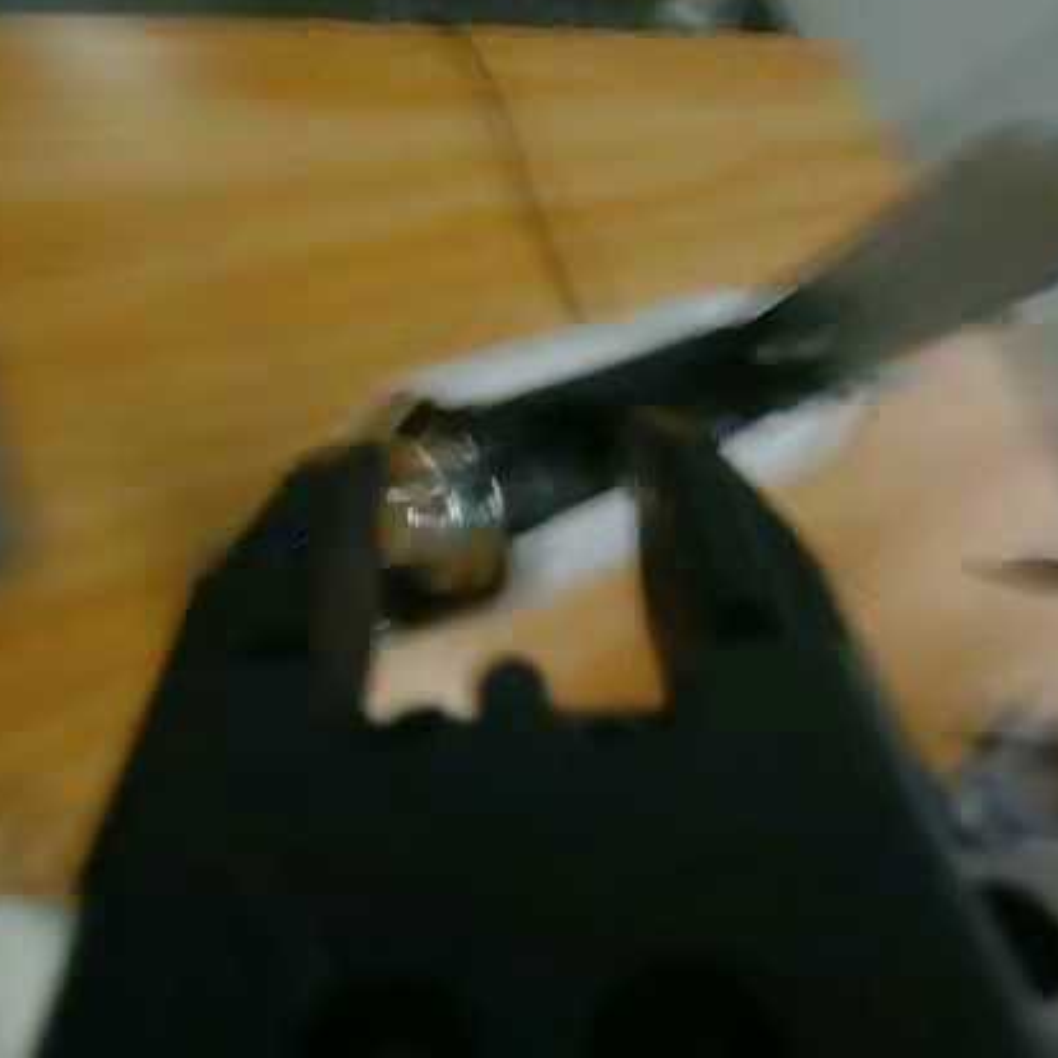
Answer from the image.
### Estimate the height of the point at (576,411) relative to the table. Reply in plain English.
It's 8.4 inches up.

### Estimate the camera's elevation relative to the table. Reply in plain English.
The camera is at 16.8 inches.

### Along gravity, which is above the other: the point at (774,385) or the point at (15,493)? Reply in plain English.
The point at (774,385) is higher.

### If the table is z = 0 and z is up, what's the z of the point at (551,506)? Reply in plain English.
It's 8.4 inches up.

